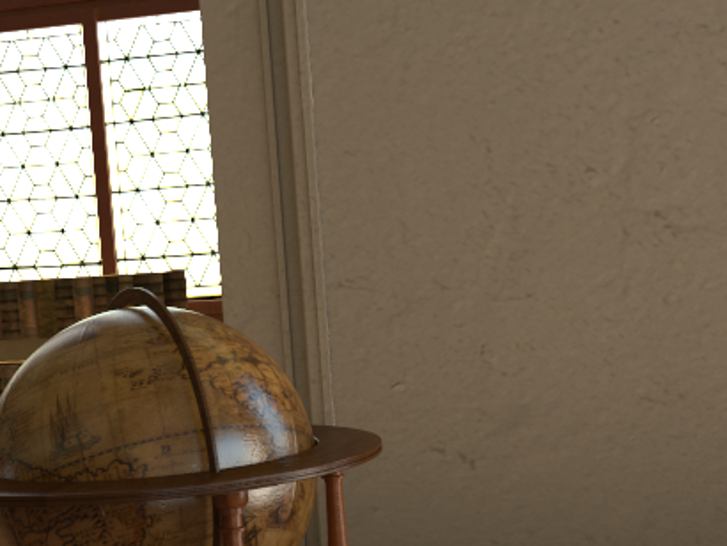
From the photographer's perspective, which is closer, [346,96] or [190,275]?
[346,96]

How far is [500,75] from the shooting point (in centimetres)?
662

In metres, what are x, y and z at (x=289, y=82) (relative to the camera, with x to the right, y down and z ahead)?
(-0.32, -0.82, 6.89)

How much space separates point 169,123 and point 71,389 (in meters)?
4.29

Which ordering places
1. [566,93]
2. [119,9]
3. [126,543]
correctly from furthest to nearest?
[119,9] > [566,93] > [126,543]

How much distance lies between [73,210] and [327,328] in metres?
2.06

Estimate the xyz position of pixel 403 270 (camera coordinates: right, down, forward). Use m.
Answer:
(0.17, -0.01, 6.77)

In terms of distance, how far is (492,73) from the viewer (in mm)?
6626

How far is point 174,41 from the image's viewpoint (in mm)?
8111

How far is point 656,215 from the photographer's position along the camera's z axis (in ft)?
21.1

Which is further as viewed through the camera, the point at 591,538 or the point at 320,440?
the point at 591,538

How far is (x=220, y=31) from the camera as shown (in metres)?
7.08

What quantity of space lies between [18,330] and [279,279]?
4.99 ft

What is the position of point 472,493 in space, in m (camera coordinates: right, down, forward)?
(0.47, 0.95, 6.72)

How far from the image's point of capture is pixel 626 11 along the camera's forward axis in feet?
21.2

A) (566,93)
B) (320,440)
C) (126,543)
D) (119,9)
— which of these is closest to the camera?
(126,543)

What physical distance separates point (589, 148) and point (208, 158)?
2327 mm

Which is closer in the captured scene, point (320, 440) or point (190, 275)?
point (320, 440)

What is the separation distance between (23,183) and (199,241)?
1042 mm

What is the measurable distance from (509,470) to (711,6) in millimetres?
2080

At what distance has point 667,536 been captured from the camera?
6.48m

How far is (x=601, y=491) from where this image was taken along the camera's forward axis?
258 inches

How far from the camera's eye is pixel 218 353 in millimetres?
4106
